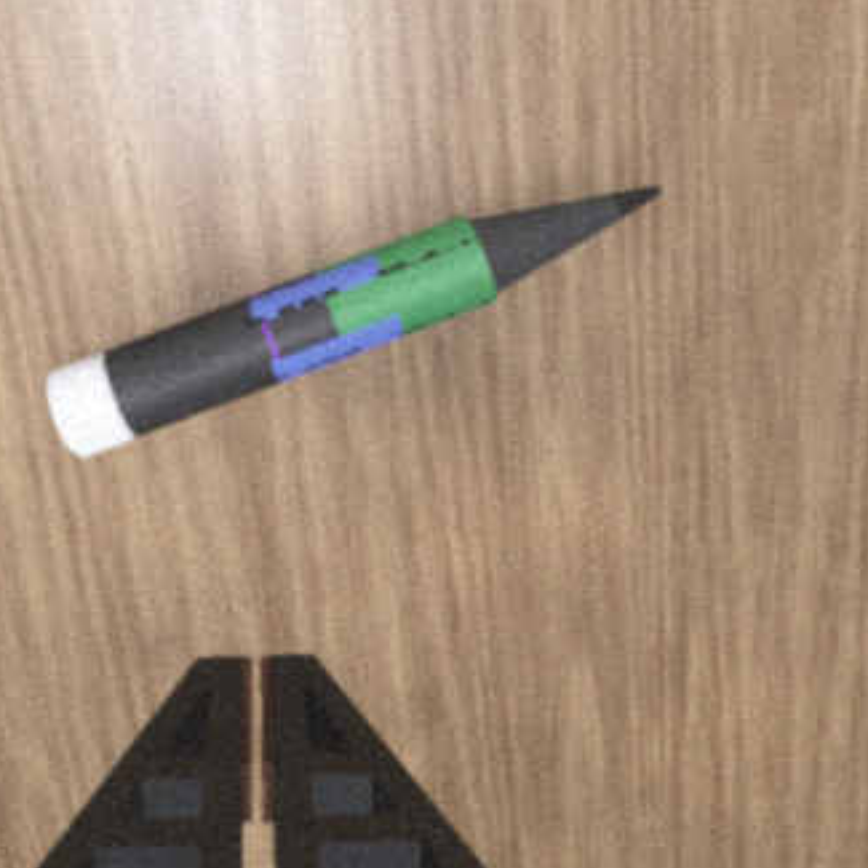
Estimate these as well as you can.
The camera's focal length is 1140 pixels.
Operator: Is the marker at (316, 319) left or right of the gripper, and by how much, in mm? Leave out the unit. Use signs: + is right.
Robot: 11
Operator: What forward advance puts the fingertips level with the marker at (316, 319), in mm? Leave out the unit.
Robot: 83
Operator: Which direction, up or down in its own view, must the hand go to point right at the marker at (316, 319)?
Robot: up
